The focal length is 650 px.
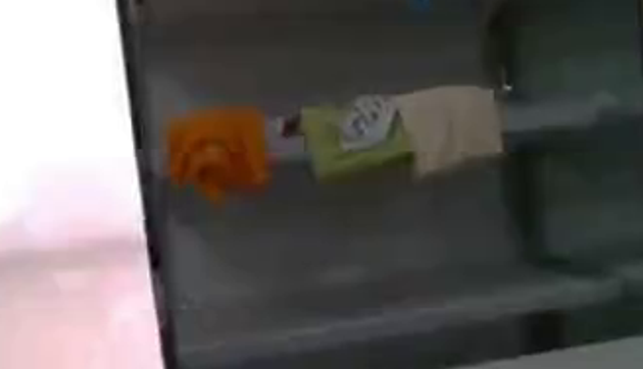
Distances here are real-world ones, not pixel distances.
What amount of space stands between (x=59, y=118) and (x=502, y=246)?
3.966 ft

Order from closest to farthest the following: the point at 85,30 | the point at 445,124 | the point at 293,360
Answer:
the point at 445,124, the point at 293,360, the point at 85,30

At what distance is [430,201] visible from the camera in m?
1.690

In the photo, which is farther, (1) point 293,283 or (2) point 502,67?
(2) point 502,67

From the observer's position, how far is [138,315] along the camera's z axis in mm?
1692

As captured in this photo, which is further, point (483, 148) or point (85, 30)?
point (85, 30)

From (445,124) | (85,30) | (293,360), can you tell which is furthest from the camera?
(85,30)

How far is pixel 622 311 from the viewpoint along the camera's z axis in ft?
4.659

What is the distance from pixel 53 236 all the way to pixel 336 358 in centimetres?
81.2

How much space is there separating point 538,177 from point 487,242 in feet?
0.672

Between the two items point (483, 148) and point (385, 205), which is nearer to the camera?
point (483, 148)

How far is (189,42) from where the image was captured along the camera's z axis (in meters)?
1.573

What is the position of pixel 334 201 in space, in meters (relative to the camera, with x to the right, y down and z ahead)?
(0.026, 0.044, 1.621)

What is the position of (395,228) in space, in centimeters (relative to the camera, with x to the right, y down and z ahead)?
(17.8, 11.4, 166.3)

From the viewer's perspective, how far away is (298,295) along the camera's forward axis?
1520 millimetres

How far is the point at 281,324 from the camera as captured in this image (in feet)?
4.185

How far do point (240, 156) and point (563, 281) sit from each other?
2.483 ft

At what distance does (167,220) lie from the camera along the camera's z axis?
4.924 ft

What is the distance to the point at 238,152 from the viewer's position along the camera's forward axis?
1179mm

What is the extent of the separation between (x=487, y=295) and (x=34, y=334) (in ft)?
3.799

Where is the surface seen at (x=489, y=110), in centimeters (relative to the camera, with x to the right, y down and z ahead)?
(31.8, -13.9, 133.1)

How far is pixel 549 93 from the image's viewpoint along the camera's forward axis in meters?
1.581

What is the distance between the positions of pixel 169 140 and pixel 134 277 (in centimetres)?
66.0
